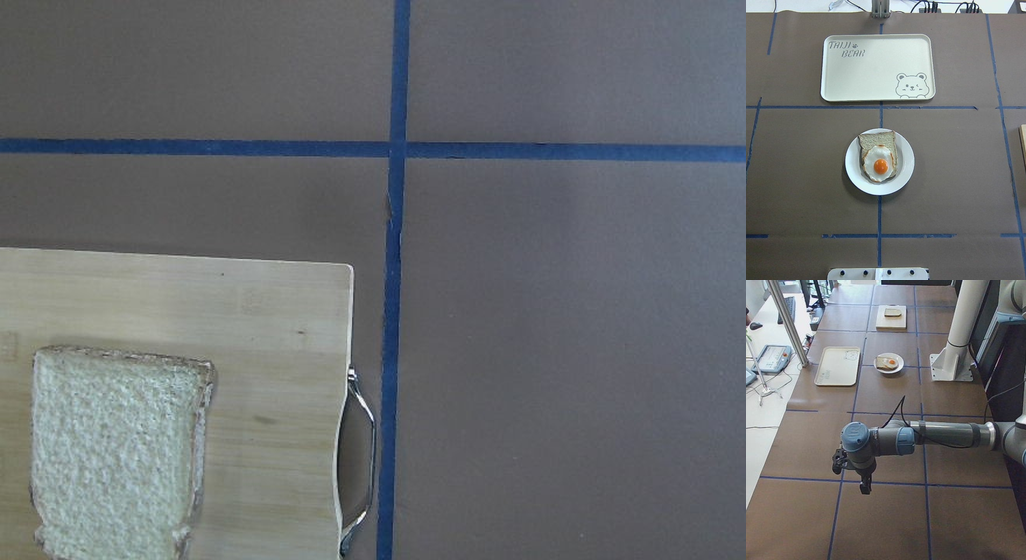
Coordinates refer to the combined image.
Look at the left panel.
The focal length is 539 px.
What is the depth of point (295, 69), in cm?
35.4
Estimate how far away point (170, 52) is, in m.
0.361
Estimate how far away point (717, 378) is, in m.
0.332
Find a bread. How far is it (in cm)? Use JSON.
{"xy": [118, 448], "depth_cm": 33.3}
